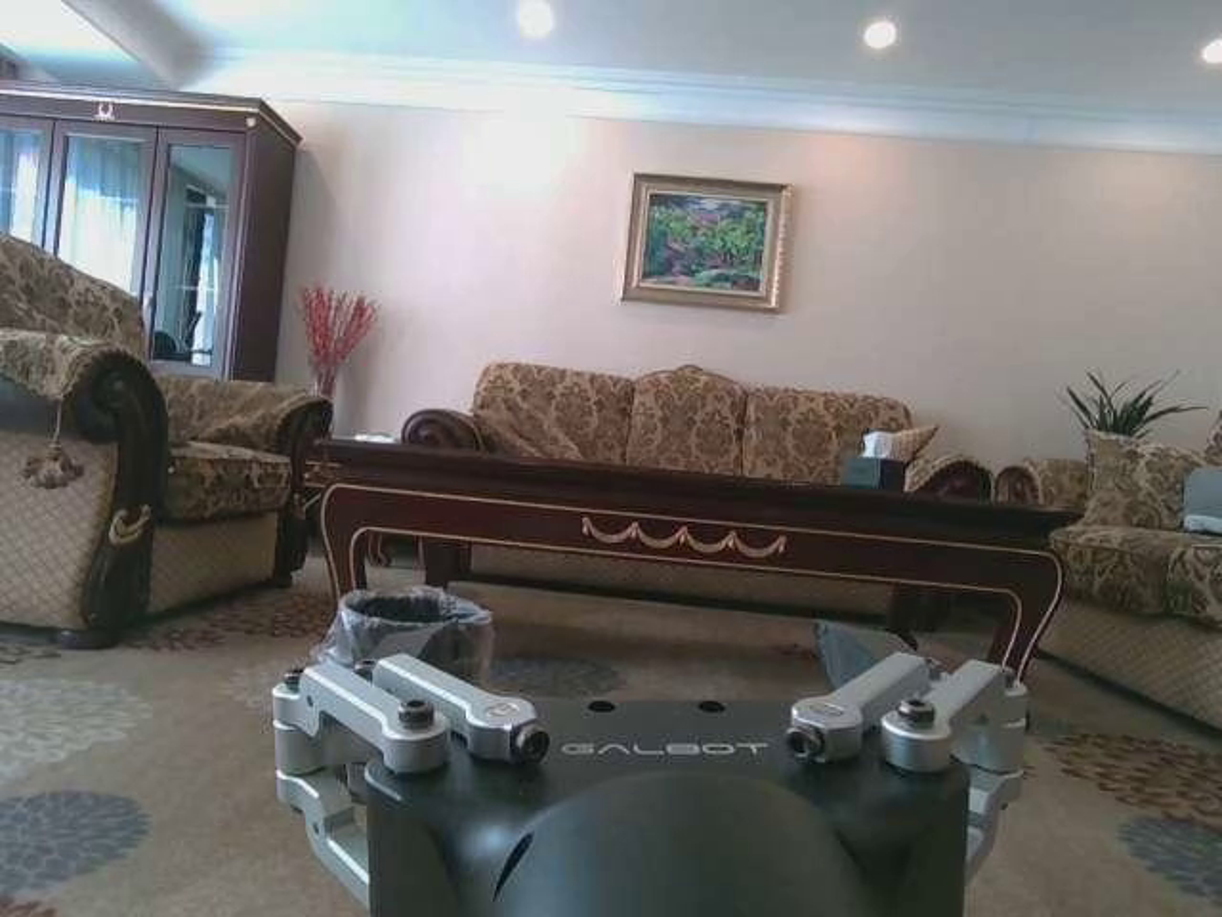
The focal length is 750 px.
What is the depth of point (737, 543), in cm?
164.2
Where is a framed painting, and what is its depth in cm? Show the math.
Position in the image: (707, 237)
Endpoints: (631, 236), (783, 248)
Apparent span = sqrt((783 - 631)^2 + (248 - 236)^2) = 152 px
Actual span: about 75.8 cm
Distance from the camera = focal length * actual span / apparent span = 750 * 75.8 / 152 = 374.0 cm
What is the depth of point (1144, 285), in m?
3.577
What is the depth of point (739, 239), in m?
3.711
